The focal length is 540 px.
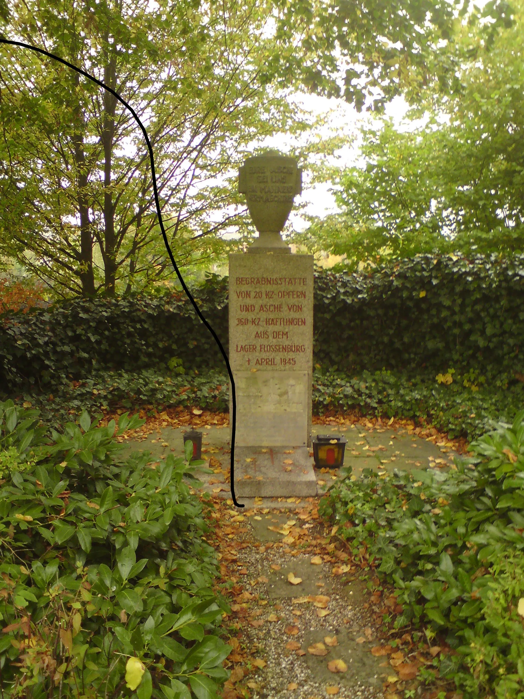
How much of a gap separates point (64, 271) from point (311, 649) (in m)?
9.10

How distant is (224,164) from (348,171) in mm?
3836

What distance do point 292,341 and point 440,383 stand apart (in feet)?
11.0

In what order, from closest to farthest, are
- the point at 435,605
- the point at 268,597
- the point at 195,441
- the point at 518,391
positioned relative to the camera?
1. the point at 435,605
2. the point at 268,597
3. the point at 195,441
4. the point at 518,391

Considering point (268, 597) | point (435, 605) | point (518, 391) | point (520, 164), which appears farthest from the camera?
point (520, 164)

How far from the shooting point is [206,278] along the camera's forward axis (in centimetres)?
951

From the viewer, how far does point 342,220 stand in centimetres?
1302

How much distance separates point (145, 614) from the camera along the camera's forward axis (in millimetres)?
2203

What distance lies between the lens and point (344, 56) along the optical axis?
768cm

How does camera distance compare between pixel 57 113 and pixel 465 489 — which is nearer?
pixel 465 489

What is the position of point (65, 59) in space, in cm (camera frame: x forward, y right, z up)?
(841, -304, 449)

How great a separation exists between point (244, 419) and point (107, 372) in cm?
356

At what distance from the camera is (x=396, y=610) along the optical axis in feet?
9.80

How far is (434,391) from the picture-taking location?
754 centimetres

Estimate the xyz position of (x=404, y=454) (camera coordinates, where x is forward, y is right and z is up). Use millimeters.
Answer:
(5945, 1561, -1145)

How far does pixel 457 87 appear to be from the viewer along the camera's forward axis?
745 centimetres

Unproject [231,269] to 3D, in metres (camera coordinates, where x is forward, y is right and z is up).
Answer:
(5.50, -0.31, 0.81)

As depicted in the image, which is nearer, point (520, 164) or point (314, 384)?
point (314, 384)

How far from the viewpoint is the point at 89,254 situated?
33.8 ft

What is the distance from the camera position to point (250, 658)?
278 cm

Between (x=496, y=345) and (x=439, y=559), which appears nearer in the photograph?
(x=439, y=559)

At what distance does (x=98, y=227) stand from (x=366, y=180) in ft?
21.2

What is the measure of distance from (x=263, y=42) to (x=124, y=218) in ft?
13.3
